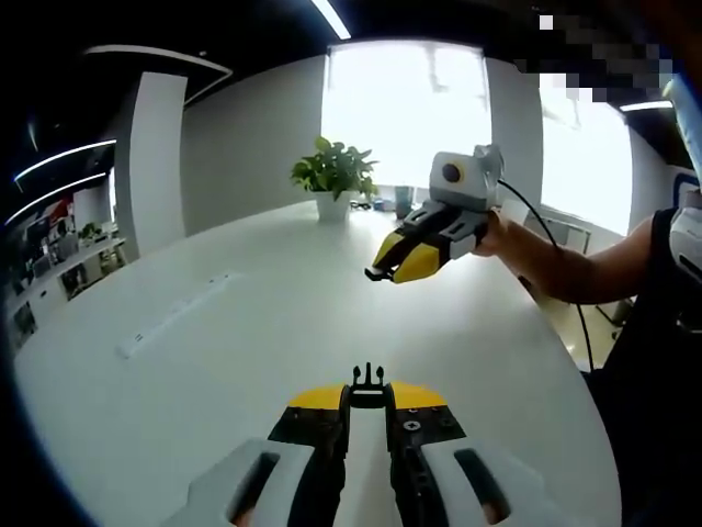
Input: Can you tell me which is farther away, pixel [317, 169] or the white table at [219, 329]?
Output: pixel [317, 169]
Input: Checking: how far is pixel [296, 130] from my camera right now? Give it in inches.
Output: 81.9
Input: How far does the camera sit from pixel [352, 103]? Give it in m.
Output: 1.980
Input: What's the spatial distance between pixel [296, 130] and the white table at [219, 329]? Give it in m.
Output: 2.501
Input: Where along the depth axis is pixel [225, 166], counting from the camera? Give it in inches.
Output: 90.6
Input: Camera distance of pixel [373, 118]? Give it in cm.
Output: 200.0
